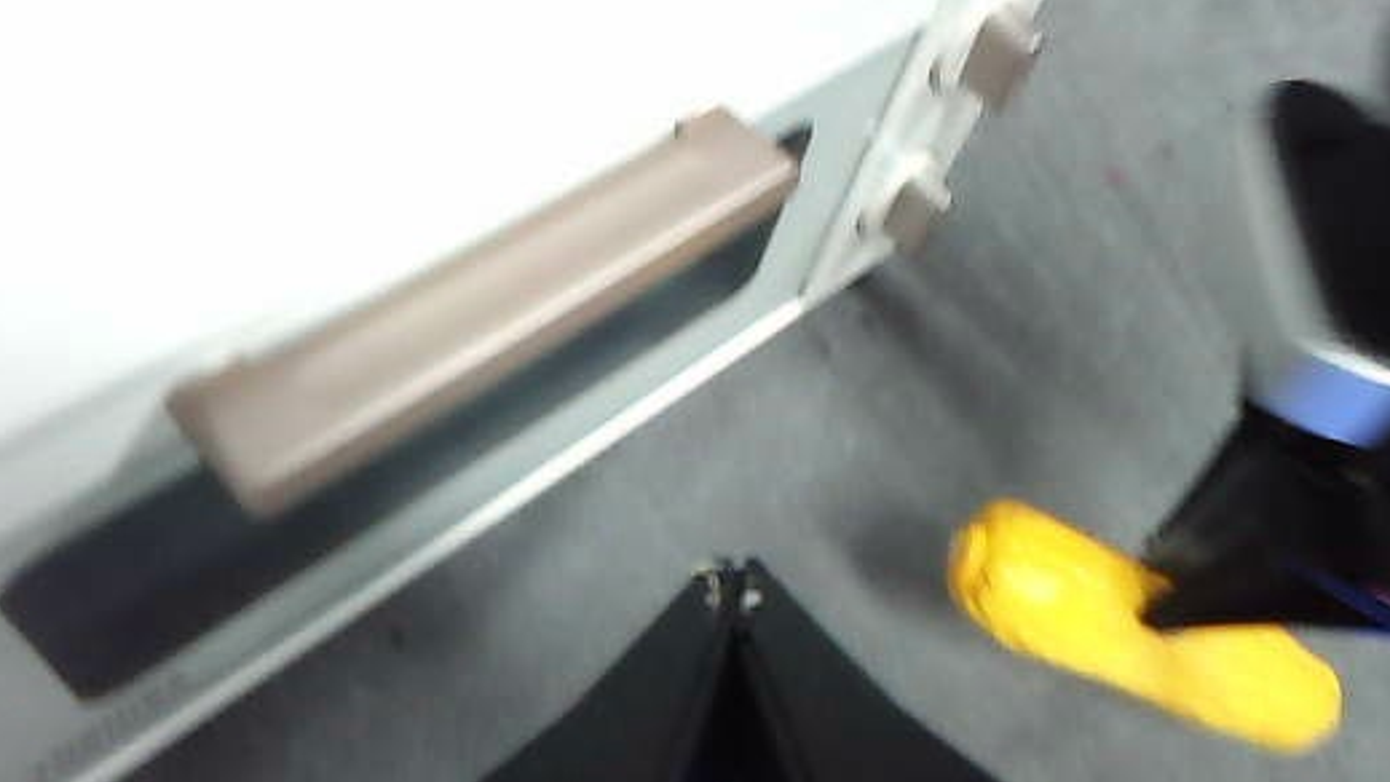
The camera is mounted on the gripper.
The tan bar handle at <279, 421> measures 26mm across.
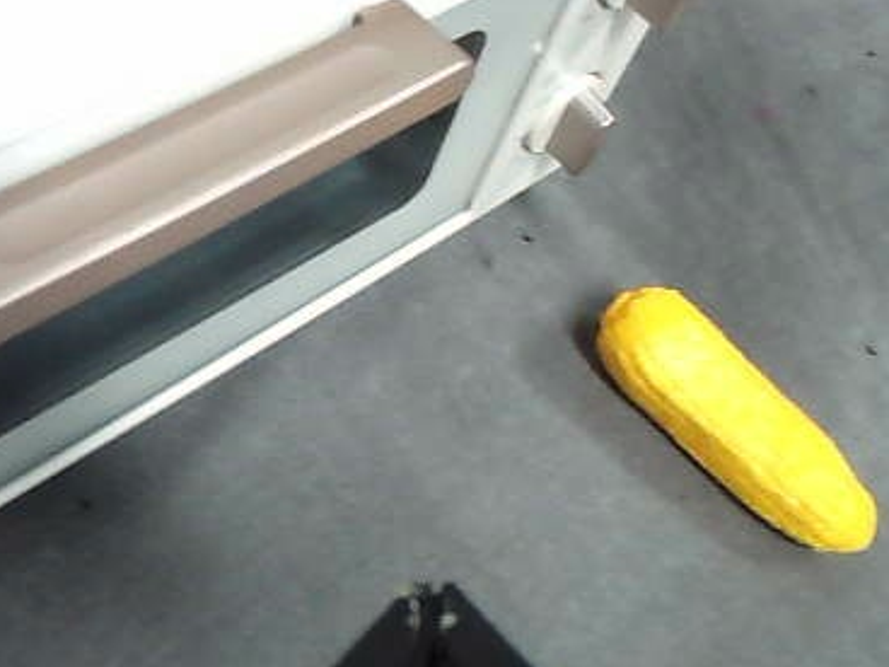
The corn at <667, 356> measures 45mm across.
